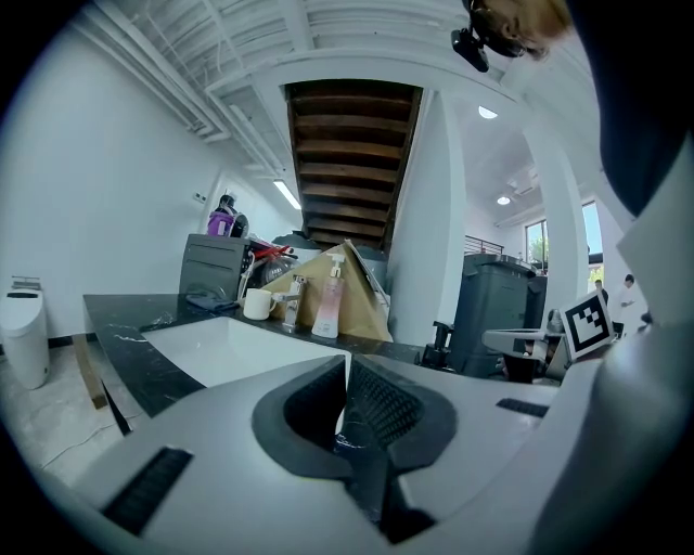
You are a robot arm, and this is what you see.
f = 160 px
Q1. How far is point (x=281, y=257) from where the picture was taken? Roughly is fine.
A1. 85 centimeters or so.

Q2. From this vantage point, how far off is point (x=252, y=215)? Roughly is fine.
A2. Roughly 278 centimeters.

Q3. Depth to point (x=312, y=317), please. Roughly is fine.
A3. The camera is 55 centimeters from point (x=312, y=317).

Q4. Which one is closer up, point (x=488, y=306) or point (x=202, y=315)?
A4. I'd say point (x=202, y=315).

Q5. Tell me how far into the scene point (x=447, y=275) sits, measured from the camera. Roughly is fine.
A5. About 73 centimeters.

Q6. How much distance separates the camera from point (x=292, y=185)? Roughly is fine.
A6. That's 285 centimeters.

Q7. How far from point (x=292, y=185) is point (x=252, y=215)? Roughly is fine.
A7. Straight line: 96 centimeters.

